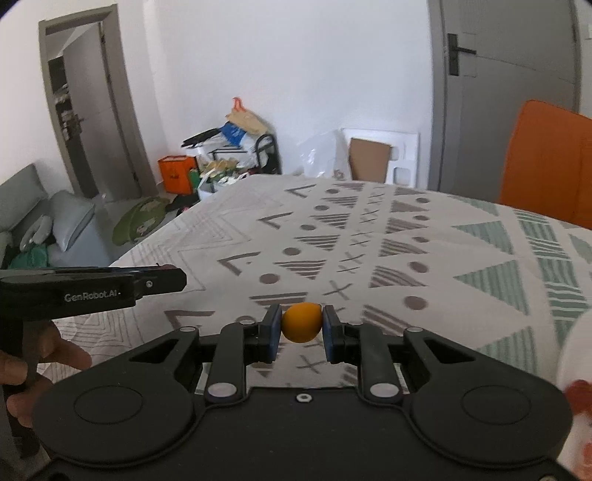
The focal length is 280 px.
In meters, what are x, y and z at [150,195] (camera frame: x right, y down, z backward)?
(-1.538, -0.497, -2.427)

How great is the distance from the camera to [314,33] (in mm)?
1230

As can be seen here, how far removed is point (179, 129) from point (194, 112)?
0.869 ft

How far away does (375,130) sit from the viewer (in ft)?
4.719

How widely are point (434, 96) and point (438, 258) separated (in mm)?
1330

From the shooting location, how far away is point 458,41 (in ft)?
3.034

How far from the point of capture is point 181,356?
6.9cm

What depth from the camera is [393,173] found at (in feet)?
4.935

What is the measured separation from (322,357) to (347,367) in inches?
0.76

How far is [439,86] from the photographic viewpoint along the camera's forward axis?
3.682ft

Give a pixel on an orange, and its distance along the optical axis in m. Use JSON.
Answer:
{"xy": [302, 322], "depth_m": 0.119}

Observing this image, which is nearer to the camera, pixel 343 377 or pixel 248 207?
pixel 343 377

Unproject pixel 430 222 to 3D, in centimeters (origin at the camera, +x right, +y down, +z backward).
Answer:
(14.4, -2.6, -29.2)

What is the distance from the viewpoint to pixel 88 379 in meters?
0.048

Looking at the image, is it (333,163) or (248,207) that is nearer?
(248,207)

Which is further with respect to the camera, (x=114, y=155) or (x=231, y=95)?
(x=114, y=155)

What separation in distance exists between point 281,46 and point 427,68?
858 mm

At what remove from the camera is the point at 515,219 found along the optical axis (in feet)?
0.916
